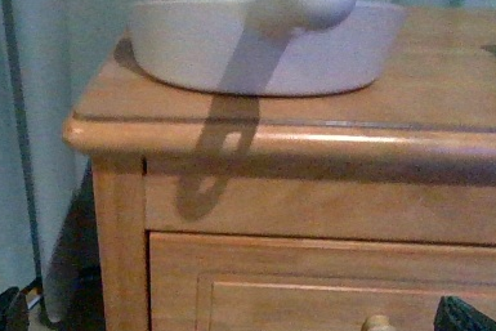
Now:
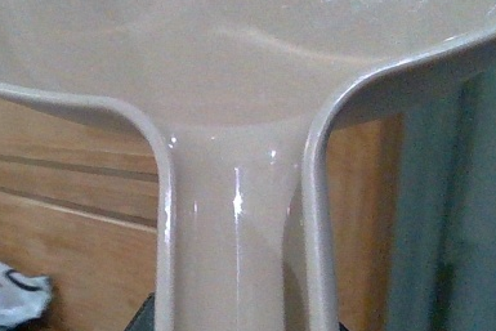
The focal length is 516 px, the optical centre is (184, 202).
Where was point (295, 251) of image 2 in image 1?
moved
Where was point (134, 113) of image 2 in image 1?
moved
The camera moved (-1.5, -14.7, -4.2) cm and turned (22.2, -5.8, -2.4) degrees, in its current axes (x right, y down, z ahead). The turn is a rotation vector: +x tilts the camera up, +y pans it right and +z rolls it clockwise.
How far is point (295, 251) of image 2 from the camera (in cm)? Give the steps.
In image 1: it moved, so can't triangulate
Depth ≈ 8.8 cm
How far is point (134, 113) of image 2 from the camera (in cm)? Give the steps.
In image 1: it moved, so can't triangulate
Depth ≈ 9.7 cm
